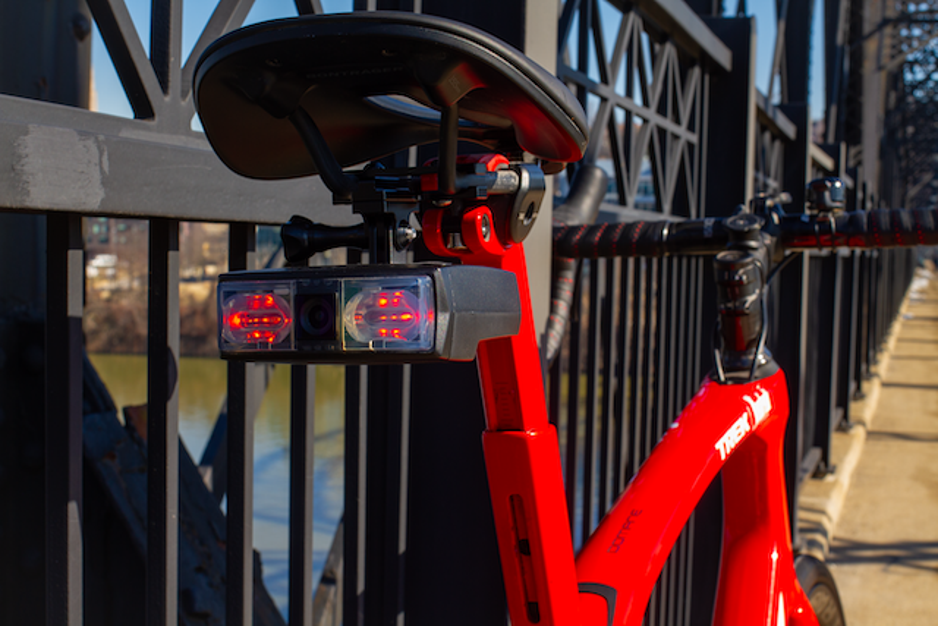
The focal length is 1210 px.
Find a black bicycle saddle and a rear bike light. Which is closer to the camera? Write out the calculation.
Black bicycle saddle: at (374, 91), depth ≈ 56.6 cm
Rear bike light: at (362, 314), depth ≈ 51.2 cm
Comparison: 51.2 < 56.6
Closer: rear bike light
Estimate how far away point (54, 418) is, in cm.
61.9
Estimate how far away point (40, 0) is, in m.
0.844
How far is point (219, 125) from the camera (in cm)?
58.3
